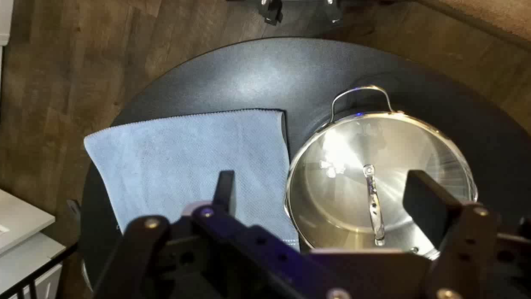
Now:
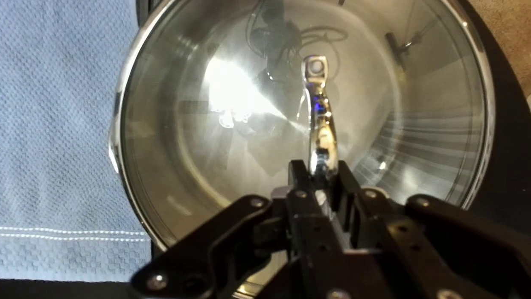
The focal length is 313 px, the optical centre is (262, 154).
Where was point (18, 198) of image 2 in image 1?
hidden
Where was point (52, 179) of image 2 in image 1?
[246, 214]
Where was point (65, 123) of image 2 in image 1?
[250, 186]
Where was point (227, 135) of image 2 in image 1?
[332, 181]
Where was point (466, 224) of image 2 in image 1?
on the gripper
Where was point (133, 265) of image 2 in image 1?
hidden
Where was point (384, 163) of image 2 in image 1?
hidden
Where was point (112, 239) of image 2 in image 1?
hidden
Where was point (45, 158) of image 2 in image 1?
[242, 204]
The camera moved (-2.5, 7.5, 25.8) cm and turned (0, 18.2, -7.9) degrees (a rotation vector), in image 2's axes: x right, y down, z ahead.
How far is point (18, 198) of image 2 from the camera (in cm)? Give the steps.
Same point in image 1: hidden, so can't triangulate
Estimated depth ≈ 32.7 cm
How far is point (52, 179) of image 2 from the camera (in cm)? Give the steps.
Same point in image 1: (246, 214)
Lens distortion: small
Corrected for the turn = (246, 214) rotated by (0, -18.2, 7.9) degrees = (132, 208)
Disparity in x = 132 - 52 = 80 px
Pixels from centre = 132 - 262 = -130 px
Depth = (focal length * move right - pixels from centre * move ahead) / disparity = (313 * (-2.5) - (-130) * 25.8) / 80 = (-782.5 - (-3354)) / 80 = 2571.5 / 80 = 32.1 cm
